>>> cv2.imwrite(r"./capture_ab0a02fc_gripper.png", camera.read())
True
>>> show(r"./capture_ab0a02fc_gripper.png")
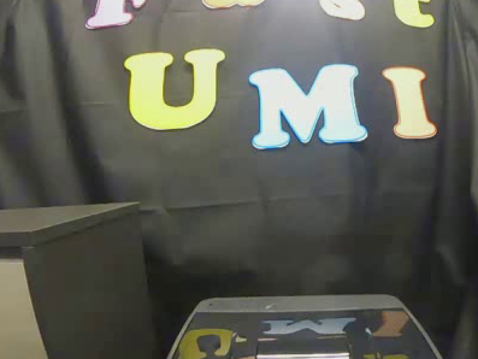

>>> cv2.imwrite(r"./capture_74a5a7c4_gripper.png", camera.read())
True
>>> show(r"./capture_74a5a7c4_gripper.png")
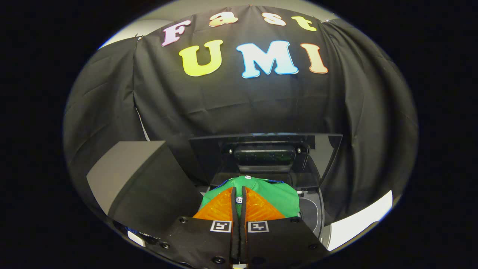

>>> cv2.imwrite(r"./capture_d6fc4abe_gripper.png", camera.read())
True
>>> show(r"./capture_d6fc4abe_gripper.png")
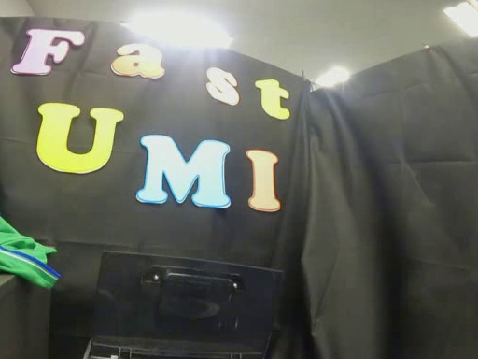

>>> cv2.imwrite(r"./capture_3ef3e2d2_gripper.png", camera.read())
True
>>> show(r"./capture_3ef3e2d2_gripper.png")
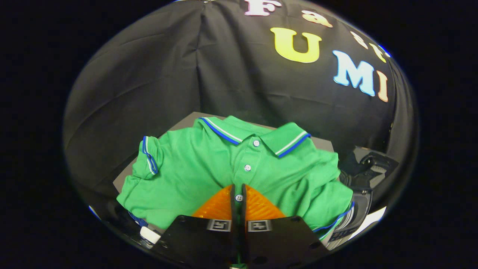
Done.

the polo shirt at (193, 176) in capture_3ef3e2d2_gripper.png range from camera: 15.4 cm.
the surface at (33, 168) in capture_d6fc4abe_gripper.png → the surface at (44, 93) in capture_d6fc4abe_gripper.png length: 35.4 cm.
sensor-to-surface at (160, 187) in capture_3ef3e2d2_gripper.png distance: 13.3 cm.
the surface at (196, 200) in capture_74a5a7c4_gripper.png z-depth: 41.7 cm.
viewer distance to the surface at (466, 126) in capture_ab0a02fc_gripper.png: 116.4 cm.
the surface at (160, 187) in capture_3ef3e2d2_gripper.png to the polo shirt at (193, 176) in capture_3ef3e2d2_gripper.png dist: 5.7 cm.
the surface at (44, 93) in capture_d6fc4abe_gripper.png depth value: 97.3 cm.
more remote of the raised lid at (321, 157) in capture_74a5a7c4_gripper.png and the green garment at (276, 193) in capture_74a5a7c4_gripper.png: The raised lid.
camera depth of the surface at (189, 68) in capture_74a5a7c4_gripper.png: 64.9 cm.
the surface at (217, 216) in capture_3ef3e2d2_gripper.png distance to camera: 7.6 cm.
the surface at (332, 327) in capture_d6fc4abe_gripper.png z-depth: 99.6 cm.
